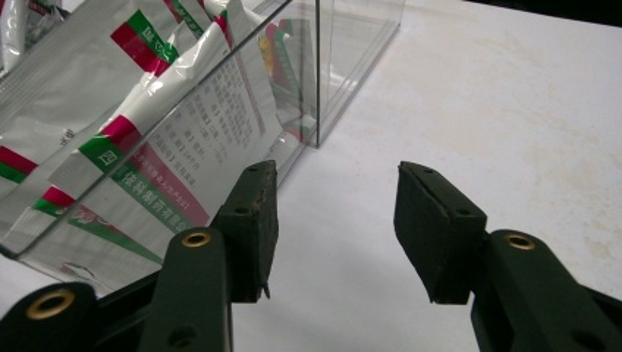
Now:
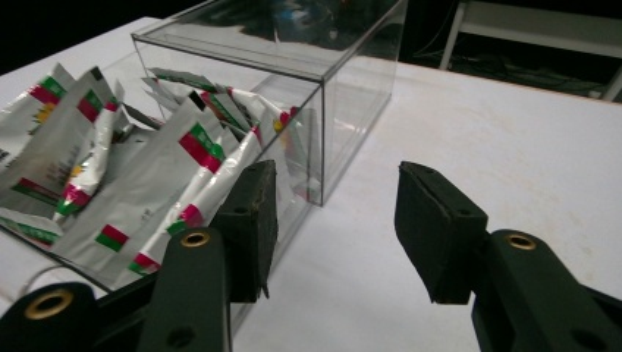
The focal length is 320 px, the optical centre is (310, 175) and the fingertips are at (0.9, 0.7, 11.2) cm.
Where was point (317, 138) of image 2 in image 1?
[311, 61]
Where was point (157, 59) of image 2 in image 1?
out of view
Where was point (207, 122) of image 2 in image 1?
[156, 14]
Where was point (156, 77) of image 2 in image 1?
out of view
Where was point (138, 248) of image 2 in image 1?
[49, 179]
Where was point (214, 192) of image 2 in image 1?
[160, 101]
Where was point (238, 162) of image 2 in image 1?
[194, 61]
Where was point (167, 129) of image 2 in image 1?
[89, 13]
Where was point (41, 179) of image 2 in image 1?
out of view
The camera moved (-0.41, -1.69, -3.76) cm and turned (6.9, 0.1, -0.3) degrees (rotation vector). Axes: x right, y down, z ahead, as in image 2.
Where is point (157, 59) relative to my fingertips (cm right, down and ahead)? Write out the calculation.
In image 1: out of view, so can't triangulate
Depth by eye ≈ 23.0 cm
Right of the camera = (x - centre x) * depth / focal length = (157 - 310) * 23.0 / 320 = -11.0 cm
Down from the camera = (y - centre y) * depth / focal length = (59 - 175) * 23.0 / 320 = -8.3 cm
From the fingertips = (right, down, depth) - fingertips = (-11.0, -8.3, 23.0) - (0.9, 0.7, 11.2) = (-11.9, -9.0, 11.8) cm
Would closing now pinch that exact spot? no
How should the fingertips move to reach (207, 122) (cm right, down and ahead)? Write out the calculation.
In image 1: (156, 14)
Lens distortion: small
Corrected for the turn = (156, 14) rotated by (-6.9, -0.1, 0.3) degrees = (164, 59)
Shift in y = 59 - 122 = -63 px
Pixels from centre = 59 - 175 = -116 px
Depth = (focal length * move down - pixels from centre * move ahead) / shift = (320 * (-1.69) - (-116) * (-3.76)) / (-63) = (-540.8 - 436.16) / (-63) = -976.96 / (-63) = 15.5 cm
Right of the camera = (x - centre x) * depth / focal length = (207 - 310) * 15.5 / 320 = -5.0 cm
Down from the camera = (y - centre y) * depth / focal length = (122 - 175) * 15.5 / 320 = -2.6 cm
From the fingertips = (right, down, depth) - fingertips = (-5.0, -2.6, 15.5) - (0.9, 0.7, 11.2) = (-5.9, -3.3, 4.3) cm
Would closing now pinch that exact spot? no
